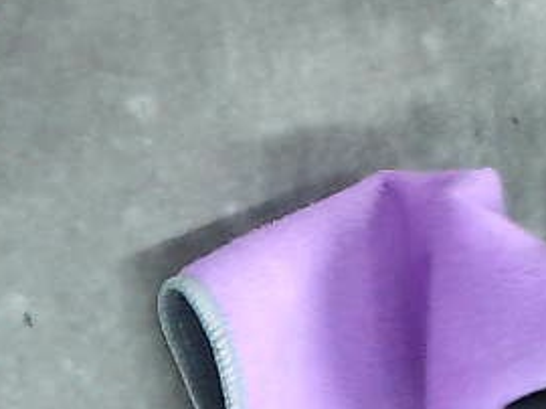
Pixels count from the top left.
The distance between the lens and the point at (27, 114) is 26.0cm.
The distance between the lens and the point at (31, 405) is 25.2cm.
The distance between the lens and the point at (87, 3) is 27.3cm.
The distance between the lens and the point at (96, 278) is 26.6cm.
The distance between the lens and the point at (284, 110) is 31.1cm.
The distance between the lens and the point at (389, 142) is 33.7cm.
